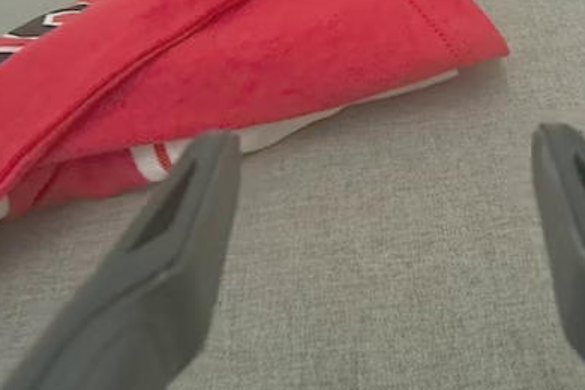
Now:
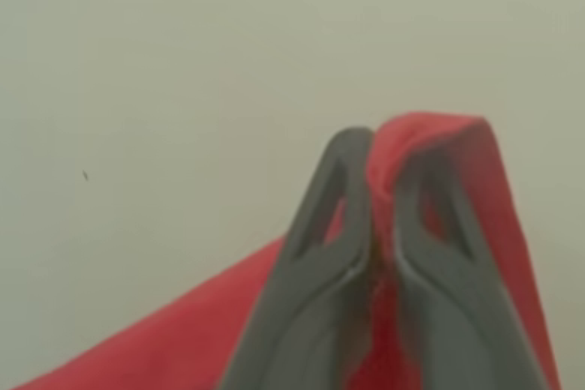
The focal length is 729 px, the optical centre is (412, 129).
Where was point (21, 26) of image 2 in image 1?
out of view
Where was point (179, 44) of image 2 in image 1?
out of view
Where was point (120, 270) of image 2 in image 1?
out of view
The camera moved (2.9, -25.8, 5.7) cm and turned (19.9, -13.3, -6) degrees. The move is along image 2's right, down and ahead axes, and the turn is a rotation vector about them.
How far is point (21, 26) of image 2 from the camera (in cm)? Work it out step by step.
Same point in image 1: out of view, so can't triangulate
Estimated depth ≈ 60.2 cm
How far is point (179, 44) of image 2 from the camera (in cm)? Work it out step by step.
Same point in image 1: out of view, so can't triangulate
Estimated depth ≈ 56.8 cm
